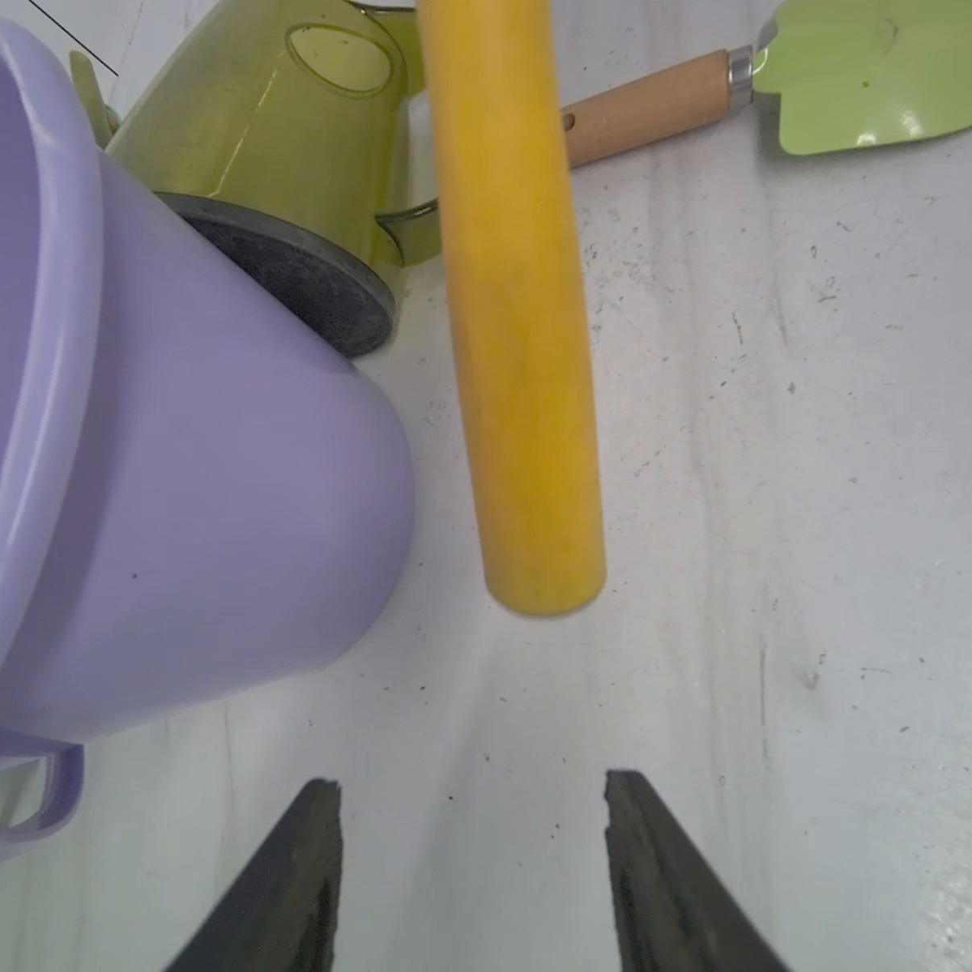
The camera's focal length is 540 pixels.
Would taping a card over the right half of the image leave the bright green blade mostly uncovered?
no
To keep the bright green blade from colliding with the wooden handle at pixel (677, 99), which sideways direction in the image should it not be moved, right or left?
left
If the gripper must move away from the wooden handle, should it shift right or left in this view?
left
